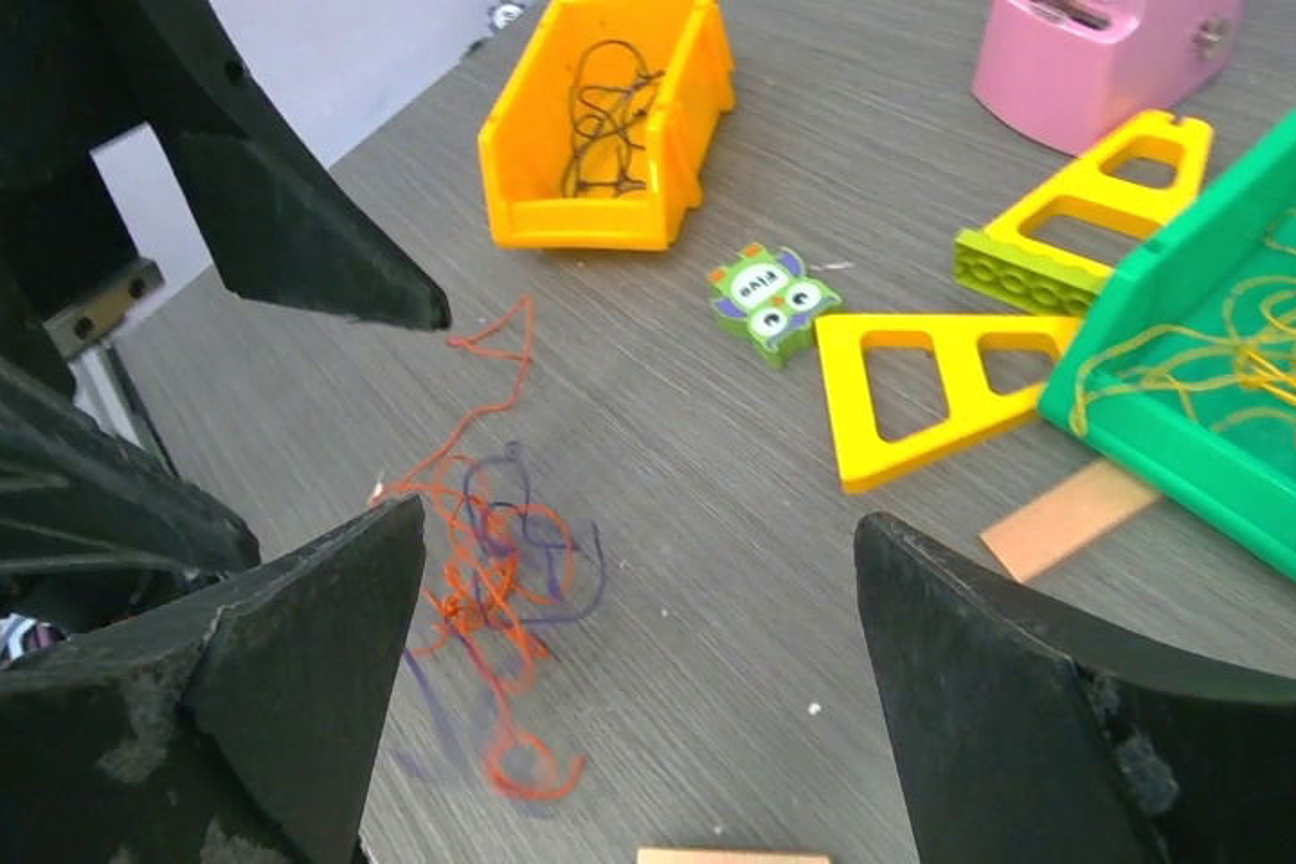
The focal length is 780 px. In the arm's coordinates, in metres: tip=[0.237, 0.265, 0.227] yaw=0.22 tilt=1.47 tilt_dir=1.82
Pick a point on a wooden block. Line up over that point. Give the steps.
Wooden block: pixel (1093, 503)
Going straight down, the gripper lands at: (802, 750)
Offset right in the image ≈ 0.132 m
Offset up in the image ≈ 0.085 m
Image right, in the arm's axes = (cos(yaw), sin(yaw)) = (cos(0.22), sin(0.22)) = (0.976, 0.218)
Image up, in the arm's axes = (-sin(yaw), cos(yaw)) = (-0.218, 0.976)
Move = offset right × image right + offset up × image up = 0.132 × (0.976, 0.218) + 0.085 × (-0.218, 0.976) = (0.110, 0.112) m
Goal = tip + move = (0.237, 0.265) + (0.110, 0.112) = (0.347, 0.377) m
Length of the move = √(0.110² + 0.112²) = 0.157 m
Already lined up (within 0.02 m)? 0.157 ≥ 0.02, so no
